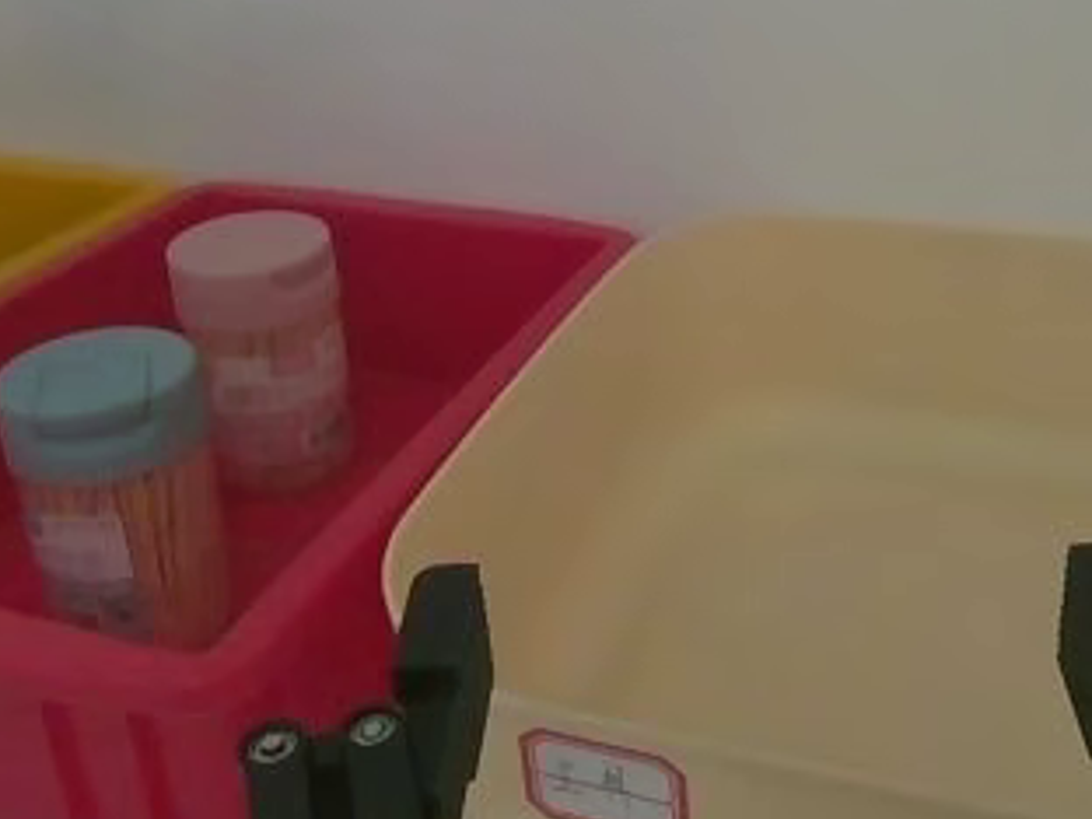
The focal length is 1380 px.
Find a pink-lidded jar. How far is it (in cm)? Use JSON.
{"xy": [250, 278], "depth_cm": 40.7}
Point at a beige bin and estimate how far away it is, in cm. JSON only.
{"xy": [771, 505], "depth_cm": 44.1}
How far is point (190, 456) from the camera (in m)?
0.349
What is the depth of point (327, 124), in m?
0.505
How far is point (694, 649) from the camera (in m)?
0.385
